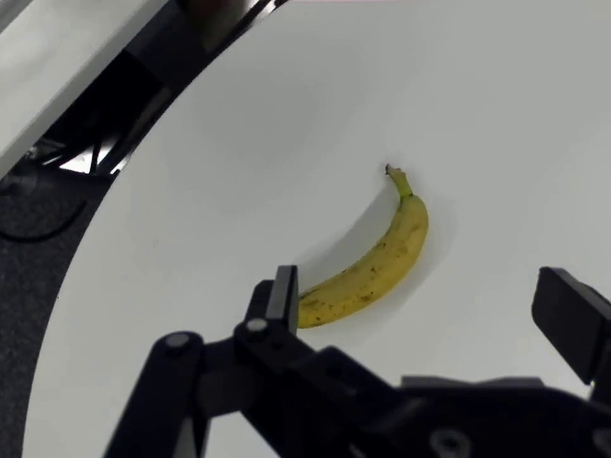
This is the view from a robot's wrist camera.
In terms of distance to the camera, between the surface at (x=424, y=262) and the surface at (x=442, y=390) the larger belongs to the surface at (x=424, y=262).
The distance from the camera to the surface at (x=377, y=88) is 411mm.
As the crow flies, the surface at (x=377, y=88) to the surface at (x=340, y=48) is 51mm.
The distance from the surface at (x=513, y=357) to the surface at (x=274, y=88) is 348mm.
